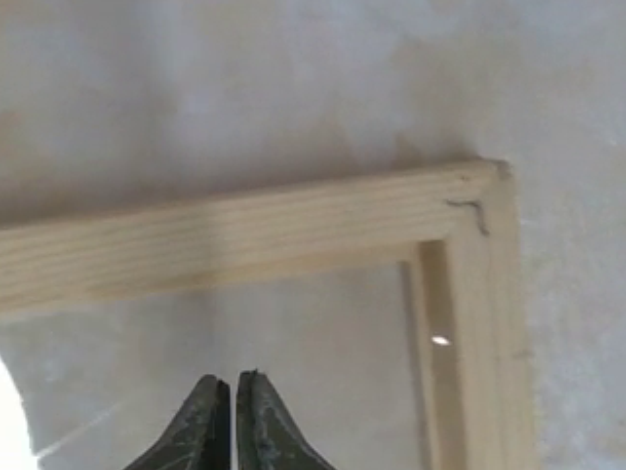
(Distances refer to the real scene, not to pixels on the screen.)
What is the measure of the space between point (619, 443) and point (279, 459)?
0.126 meters

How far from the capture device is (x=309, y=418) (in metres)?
0.195

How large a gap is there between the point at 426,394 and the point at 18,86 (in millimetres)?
115

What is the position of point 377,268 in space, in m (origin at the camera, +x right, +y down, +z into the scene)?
(0.014, 0.008, 0.192)

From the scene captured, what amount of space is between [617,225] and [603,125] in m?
0.022

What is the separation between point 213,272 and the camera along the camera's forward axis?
19.0 centimetres

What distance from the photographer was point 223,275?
0.624ft

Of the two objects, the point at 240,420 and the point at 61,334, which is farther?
the point at 61,334

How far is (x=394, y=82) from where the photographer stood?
7.40 inches

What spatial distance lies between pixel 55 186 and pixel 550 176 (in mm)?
110

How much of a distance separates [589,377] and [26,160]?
137mm

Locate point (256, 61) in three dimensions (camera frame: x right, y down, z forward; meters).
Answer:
(-0.013, -0.038, 0.186)

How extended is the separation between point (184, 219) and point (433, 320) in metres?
0.061

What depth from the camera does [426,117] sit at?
0.620ft

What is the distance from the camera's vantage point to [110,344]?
0.191 metres

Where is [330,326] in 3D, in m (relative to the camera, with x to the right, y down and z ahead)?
(0.004, 0.021, 0.193)

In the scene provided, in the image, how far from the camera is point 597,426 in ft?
0.653

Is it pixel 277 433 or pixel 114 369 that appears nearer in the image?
pixel 277 433

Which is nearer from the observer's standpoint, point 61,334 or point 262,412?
point 262,412

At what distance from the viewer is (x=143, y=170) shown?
187mm

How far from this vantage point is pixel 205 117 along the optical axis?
7.34 inches
